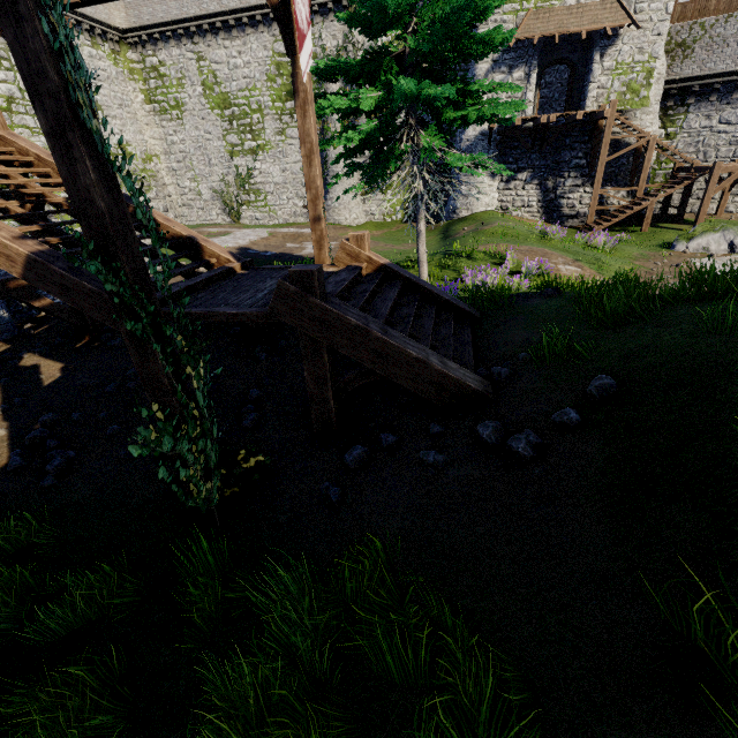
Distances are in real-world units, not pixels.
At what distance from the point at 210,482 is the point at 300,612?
197 centimetres

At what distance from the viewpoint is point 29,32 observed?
265 cm

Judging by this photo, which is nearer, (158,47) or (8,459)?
(8,459)

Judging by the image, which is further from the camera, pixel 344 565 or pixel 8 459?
pixel 8 459

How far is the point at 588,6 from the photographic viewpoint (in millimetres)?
19375

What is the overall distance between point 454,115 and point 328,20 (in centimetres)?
2313

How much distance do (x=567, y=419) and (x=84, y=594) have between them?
5668mm

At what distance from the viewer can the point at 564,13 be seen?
19.6 metres

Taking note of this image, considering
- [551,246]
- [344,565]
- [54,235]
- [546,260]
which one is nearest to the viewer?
[344,565]

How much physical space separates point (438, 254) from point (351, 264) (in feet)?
28.4

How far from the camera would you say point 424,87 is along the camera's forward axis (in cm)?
802

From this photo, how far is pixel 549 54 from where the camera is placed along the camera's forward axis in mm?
21250

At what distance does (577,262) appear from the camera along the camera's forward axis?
14.2m

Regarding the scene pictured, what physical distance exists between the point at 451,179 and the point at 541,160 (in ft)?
59.1

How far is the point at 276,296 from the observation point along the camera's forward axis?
4785 mm

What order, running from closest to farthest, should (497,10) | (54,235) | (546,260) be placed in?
(54,235), (546,260), (497,10)

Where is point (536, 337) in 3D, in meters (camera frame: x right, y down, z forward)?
(2.61, -0.49, 5.73)

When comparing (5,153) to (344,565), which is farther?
(5,153)

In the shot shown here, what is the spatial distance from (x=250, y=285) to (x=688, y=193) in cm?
2581

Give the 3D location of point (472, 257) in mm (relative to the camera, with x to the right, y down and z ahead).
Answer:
(4005, -4318, 14320)

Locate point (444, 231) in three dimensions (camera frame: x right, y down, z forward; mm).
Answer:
(4881, -8904, 23844)

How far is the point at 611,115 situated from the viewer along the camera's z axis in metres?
19.8

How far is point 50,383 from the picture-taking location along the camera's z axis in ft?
28.3
